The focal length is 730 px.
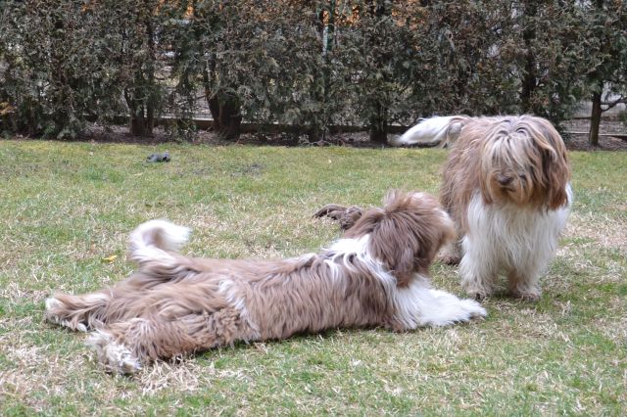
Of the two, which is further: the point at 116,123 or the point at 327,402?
the point at 116,123

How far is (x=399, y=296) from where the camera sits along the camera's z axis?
399cm

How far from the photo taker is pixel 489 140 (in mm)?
4297

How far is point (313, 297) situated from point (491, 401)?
108 centimetres

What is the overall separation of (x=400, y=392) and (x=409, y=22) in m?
7.89

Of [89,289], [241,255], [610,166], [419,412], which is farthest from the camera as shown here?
[610,166]

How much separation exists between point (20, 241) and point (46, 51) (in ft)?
16.4

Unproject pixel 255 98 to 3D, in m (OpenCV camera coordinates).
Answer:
(-0.82, -1.55, 10.17)

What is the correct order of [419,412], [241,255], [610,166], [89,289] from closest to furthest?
[419,412]
[89,289]
[241,255]
[610,166]

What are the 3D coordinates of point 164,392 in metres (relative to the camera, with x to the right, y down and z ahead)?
(-0.64, 0.79, 3.13)

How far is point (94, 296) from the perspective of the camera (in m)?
3.80

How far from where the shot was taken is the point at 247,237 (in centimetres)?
572

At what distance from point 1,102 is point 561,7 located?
310 inches

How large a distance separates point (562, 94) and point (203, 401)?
8.86 m

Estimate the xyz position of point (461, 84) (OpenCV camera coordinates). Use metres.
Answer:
(2.13, -1.78, 10.41)

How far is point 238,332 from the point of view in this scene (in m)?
3.62

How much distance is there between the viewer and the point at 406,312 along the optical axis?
402 cm

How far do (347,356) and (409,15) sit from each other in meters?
7.56

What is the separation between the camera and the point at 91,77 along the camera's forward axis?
9.66 m

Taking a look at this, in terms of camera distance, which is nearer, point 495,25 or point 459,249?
point 459,249

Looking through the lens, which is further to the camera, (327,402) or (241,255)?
(241,255)

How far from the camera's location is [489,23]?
10.2m

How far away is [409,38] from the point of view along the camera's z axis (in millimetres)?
10273
